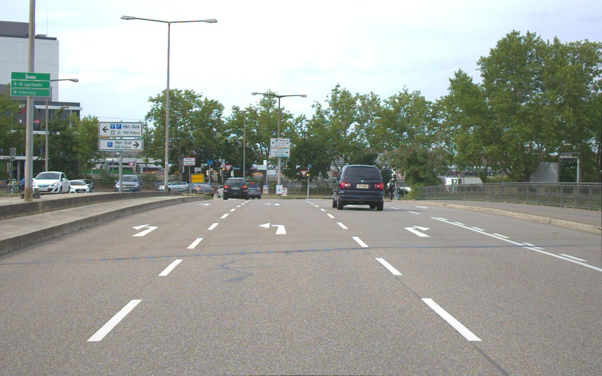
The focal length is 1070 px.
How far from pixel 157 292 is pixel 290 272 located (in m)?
2.94

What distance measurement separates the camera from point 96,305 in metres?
12.0

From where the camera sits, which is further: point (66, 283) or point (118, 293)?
point (66, 283)

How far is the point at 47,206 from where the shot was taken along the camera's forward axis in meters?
28.1

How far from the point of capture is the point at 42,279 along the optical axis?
1486cm

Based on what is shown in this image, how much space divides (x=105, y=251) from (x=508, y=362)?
1223cm

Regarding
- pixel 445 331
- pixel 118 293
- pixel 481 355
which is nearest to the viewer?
pixel 481 355

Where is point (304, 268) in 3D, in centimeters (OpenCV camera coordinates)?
(8, 127, 1627)

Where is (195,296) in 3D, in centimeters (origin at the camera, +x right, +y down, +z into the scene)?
(-124, 133, 1287)

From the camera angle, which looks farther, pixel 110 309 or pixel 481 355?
pixel 110 309

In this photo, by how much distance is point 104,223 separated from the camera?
28.5 meters

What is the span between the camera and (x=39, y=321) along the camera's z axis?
1089 centimetres

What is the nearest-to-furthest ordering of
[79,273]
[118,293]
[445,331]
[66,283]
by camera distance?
[445,331], [118,293], [66,283], [79,273]

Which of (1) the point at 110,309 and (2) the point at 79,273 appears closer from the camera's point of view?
(1) the point at 110,309

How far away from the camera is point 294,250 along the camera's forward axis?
64.4ft

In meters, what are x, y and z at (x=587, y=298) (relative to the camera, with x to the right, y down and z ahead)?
(3.52, 1.39, 13.14)

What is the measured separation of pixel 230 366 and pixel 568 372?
261 cm

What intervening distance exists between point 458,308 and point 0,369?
541cm

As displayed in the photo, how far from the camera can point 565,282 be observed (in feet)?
48.9

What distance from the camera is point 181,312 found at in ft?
37.4

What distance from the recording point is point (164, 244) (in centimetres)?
2109

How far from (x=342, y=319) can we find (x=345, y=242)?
10.4m

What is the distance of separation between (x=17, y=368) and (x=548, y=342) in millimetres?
4659
